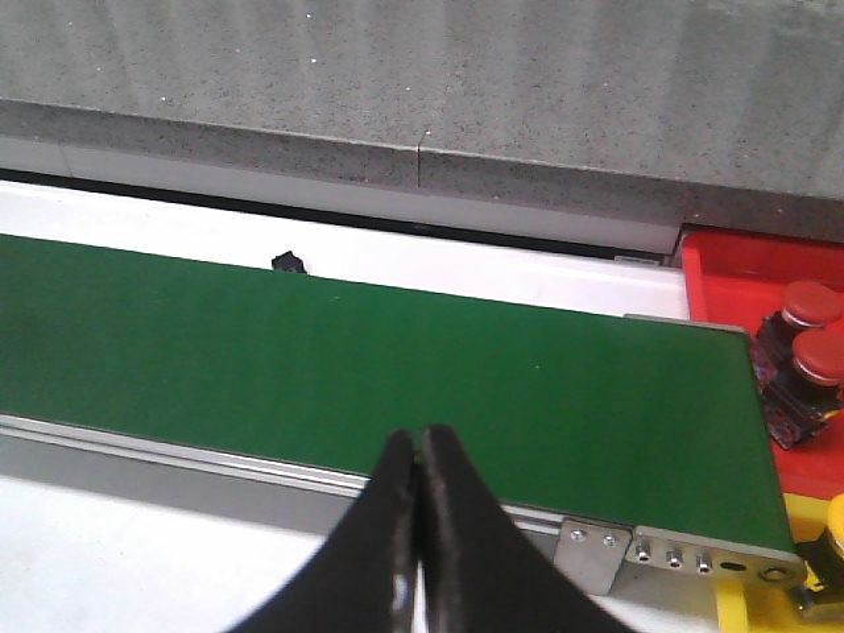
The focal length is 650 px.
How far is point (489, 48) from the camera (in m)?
0.670
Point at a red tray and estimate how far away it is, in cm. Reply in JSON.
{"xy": [736, 271], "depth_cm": 53.7}
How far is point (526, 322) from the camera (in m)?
0.413
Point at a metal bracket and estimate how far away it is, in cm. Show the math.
Location: (590, 546)
Endpoints: (557, 548), (621, 563)
Apparent size = √((621 − 557)² + (563 − 548)²) = 66 px
Actual size ≈ 3.2 cm
Depth = focal length × actual size ÷ apparent size = 650 × 3.2 ÷ 66 = 31.5 cm
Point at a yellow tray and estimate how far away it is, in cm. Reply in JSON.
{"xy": [748, 609], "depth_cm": 34.4}
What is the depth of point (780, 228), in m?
0.495
